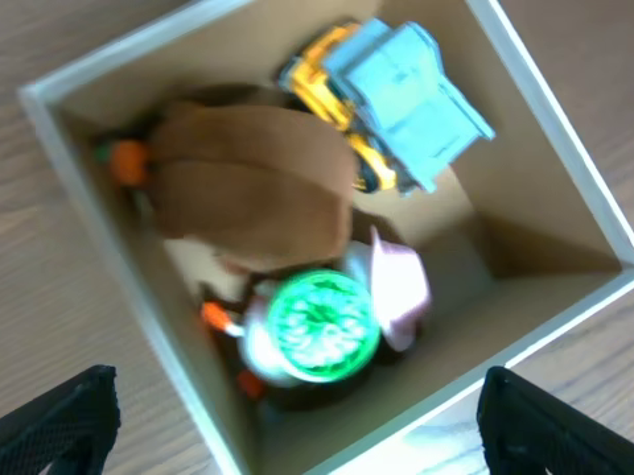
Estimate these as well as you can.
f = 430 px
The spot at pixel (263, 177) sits 17.7 cm from the camera.
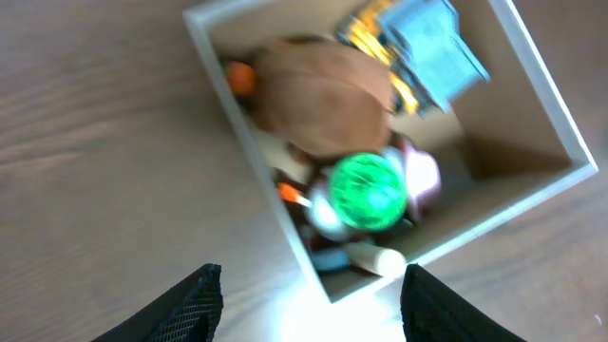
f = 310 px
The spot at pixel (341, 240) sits 23.4 cm from the camera.
